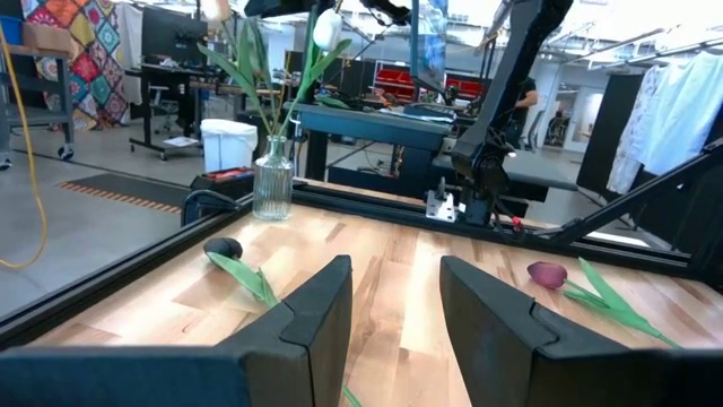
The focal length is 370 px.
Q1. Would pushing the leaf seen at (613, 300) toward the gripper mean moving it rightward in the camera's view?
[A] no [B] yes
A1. A

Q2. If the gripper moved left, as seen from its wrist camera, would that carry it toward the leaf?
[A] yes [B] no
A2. B

